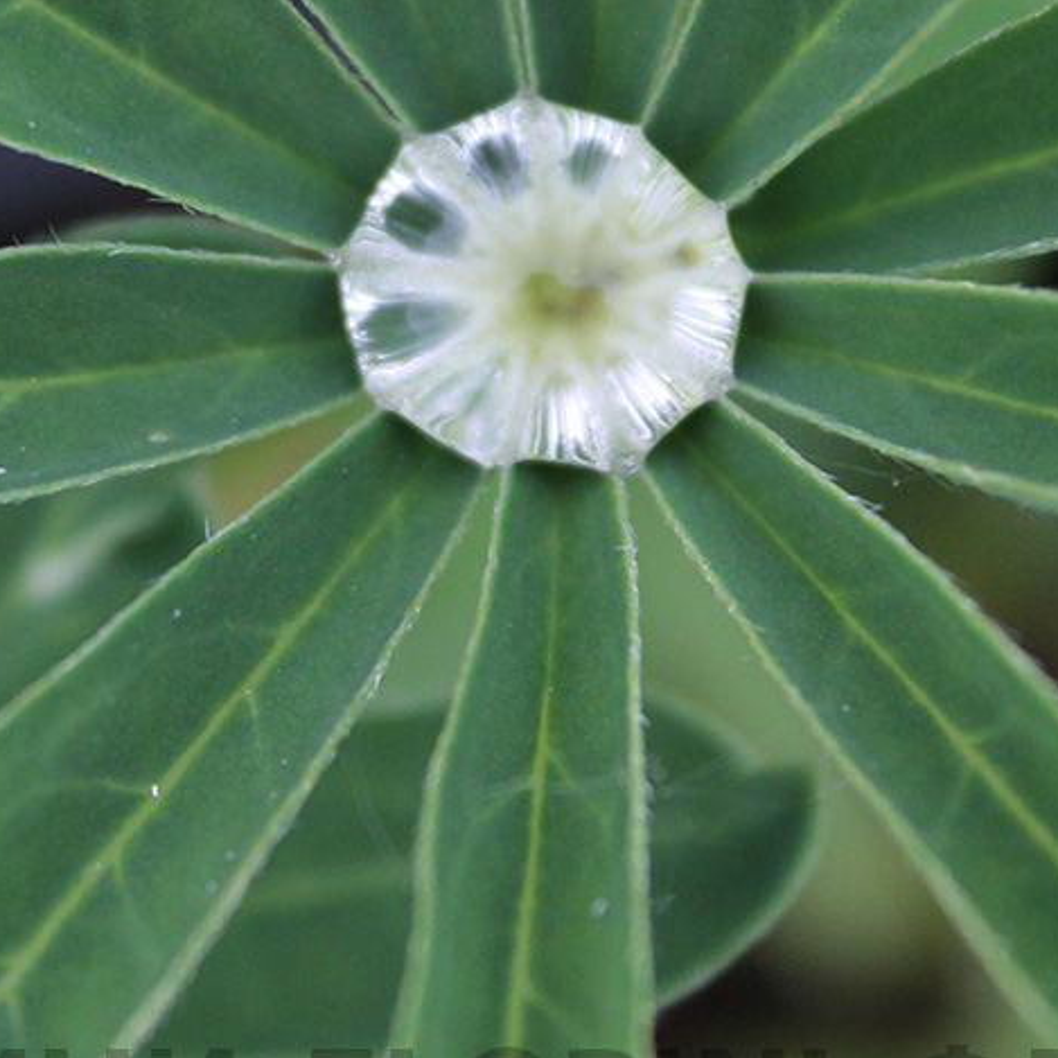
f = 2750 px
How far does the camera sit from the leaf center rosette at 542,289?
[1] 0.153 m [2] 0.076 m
[2]
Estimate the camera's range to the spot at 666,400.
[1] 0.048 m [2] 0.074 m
[2]
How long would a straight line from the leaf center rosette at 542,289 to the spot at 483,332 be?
0.002 m
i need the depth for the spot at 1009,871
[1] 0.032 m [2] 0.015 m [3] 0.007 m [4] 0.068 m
[4]
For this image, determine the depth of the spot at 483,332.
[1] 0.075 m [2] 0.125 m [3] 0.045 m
[1]
